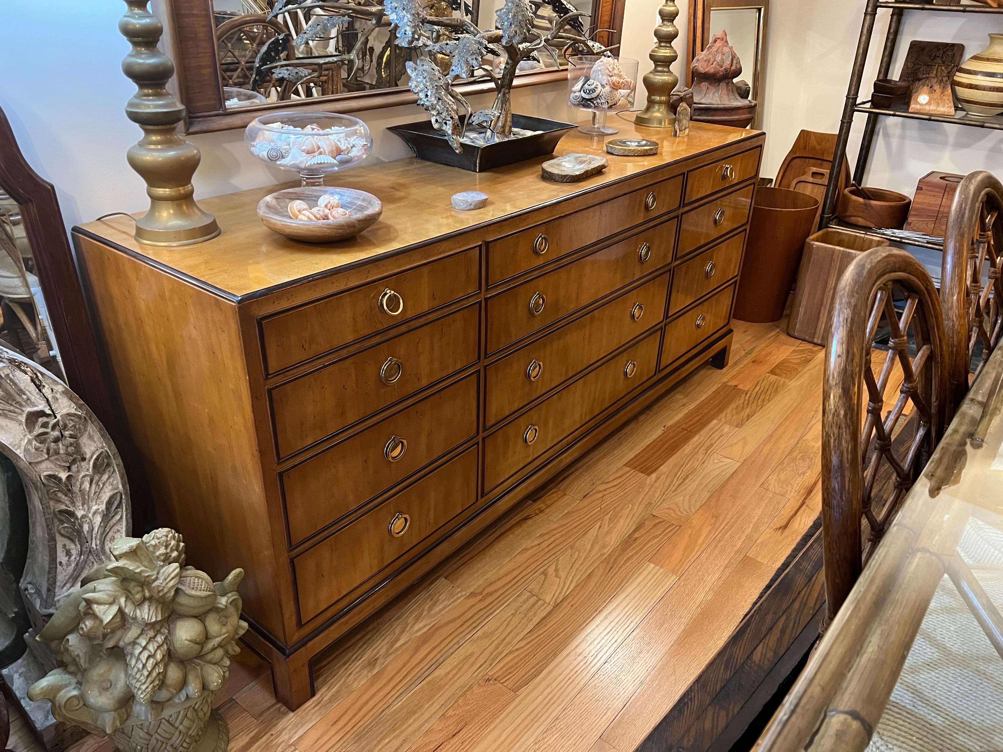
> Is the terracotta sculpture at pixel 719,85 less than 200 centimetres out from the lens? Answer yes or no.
No.
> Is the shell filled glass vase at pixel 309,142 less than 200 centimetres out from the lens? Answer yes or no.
No.
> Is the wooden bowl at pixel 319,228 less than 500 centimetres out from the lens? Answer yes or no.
Yes.
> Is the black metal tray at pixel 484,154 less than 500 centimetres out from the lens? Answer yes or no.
Yes.
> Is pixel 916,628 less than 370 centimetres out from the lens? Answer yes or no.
Yes.
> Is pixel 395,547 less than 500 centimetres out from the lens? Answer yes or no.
Yes.
